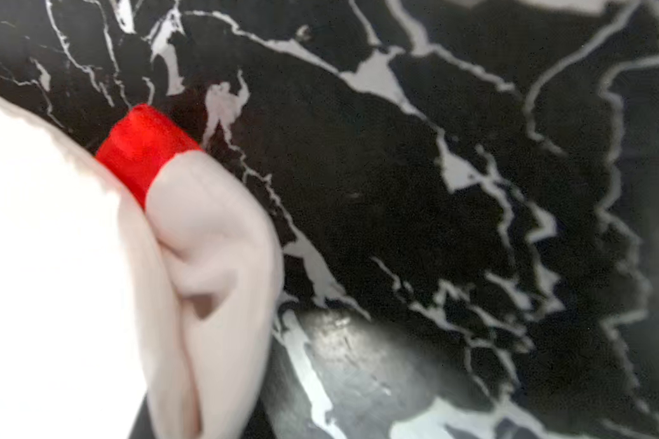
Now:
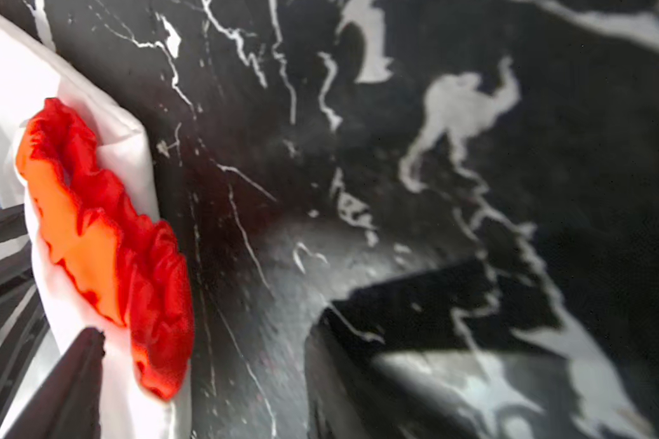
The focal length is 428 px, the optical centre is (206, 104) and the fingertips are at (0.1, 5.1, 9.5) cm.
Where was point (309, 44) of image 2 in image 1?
[136, 72]
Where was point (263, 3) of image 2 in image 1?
[103, 45]
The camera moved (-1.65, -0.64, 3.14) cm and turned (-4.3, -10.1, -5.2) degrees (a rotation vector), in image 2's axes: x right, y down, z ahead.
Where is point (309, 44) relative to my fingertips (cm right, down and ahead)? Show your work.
In image 1: (136, 72)
Lens distortion: small
Without the rotation = (136, 72) rotated by (4.3, 10.1, 5.2) degrees = (216, 37)
Shift in x = 216 - 309 = -93 px
Pixels from centre = 216 - 206 = 10 px
Depth = (focal length * move right - pixels from centre * move ahead) / shift = (428 * (-1.65) - 10 * 3.14) / (-93) = (-706.2 - 31.4) / (-93) = -737.6 / (-93) = 7.9 cm
Right of the camera = (x - centre x) * depth / focal length = (309 - 206) * 7.9 / 428 = 1.9 cm
Down from the camera = (y - centre y) * depth / focal length = (44 - 104) * 7.9 / 428 = -1.1 cm
From the fingertips = (right, down, depth) - fingertips = (1.9, -1.1, 7.9) - (0.1, 5.1, 9.5) = (1.8, -6.2, -1.6) cm
Would closing now pinch that exact spot? no
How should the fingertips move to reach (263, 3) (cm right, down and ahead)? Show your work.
In image 1: (103, 45)
Lens distortion: small
Without the rotation = (103, 45) rotated by (4.3, 10.1, 5.2) degrees = (187, 8)
Shift in x = 187 - 263 = -76 px
Pixels from centre = 187 - 206 = -19 px
Depth = (focal length * move right - pixels from centre * move ahead) / shift = (428 * (-1.65) - (-19) * 3.14) / (-76) = (-706.2 - (-59.66)) / (-76) = -646.54 / (-76) = 8.5 cm
Right of the camera = (x - centre x) * depth / focal length = (263 - 206) * 8.5 / 428 = 1.1 cm
Down from the camera = (y - centre y) * depth / focal length = (3 - 104) * 8.5 / 428 = -2.0 cm
From the fingertips = (right, down, depth) - fingertips = (1.1, -2.0, 8.5) - (0.1, 5.1, 9.5) = (1.0, -7.1, -1.0) cm
Would closing now pinch that exact spot? no
